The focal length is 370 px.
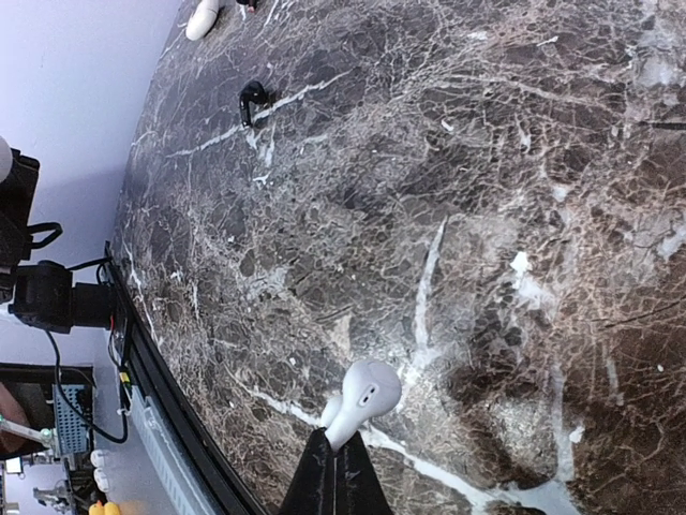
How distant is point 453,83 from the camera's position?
123 mm

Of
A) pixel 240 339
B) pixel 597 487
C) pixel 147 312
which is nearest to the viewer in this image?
pixel 597 487

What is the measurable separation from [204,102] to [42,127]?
43.1 centimetres

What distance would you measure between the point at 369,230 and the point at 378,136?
0.132ft

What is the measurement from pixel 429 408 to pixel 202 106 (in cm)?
31.3

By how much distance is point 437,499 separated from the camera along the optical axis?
108mm

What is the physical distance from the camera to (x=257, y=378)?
19.3 cm

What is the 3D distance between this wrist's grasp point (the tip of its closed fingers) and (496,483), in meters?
0.056

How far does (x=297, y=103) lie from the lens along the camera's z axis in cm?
19.6

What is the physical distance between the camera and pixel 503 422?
9.8cm

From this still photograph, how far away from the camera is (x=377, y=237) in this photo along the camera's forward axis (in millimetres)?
144

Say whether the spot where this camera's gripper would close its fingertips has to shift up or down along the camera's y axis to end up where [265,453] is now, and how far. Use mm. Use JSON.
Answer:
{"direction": "down", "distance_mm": 56}

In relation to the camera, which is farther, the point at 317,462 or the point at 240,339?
the point at 240,339

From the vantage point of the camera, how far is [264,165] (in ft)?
0.694

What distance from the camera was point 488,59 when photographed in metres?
0.113

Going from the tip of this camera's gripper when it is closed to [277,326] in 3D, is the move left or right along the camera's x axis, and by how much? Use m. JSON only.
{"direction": "left", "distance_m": 0.029}

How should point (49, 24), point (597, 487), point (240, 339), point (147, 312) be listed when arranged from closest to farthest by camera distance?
point (597, 487) → point (240, 339) → point (147, 312) → point (49, 24)

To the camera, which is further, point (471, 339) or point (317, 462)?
point (471, 339)

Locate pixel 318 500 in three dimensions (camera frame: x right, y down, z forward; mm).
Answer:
(-3, 47, 61)

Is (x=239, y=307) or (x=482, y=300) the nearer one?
(x=482, y=300)

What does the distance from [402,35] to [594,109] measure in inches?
3.69

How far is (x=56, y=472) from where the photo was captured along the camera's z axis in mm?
2468

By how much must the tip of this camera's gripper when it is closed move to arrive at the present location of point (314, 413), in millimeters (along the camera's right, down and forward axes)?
(-9, 19, 64)

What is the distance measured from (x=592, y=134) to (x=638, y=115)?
0.017 metres

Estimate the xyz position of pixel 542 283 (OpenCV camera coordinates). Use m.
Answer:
(0.061, 0.007, 0.095)

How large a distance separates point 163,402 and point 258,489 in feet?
0.540

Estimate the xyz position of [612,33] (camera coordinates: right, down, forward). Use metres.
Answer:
(0.090, -0.072, 0.079)
